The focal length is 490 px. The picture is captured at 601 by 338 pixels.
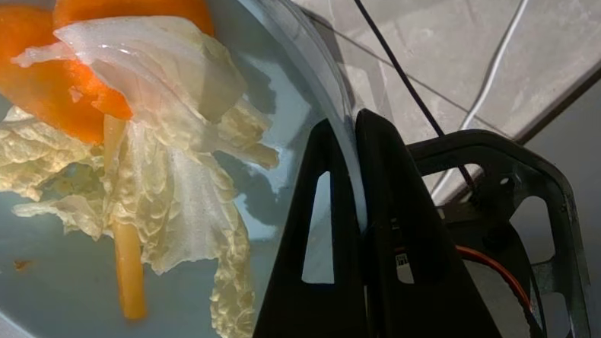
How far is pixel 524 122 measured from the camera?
31.04 inches

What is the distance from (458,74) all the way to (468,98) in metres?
0.05

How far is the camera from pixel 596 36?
0.69m

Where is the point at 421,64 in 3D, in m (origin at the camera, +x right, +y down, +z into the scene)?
(0.177, -0.153, 0.704)

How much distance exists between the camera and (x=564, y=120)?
2.422 ft

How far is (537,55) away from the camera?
2.312ft

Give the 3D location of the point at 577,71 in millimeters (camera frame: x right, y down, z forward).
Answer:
(424, -149, 727)

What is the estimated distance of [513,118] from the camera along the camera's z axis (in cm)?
78.1

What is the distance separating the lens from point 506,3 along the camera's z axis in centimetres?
64.5

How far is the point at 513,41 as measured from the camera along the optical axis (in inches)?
27.02

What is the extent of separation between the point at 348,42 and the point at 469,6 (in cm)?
17.0

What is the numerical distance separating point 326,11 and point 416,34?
0.434 feet

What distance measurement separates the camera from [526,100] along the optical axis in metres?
0.76

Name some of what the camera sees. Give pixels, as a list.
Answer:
- scraps (113, 109)
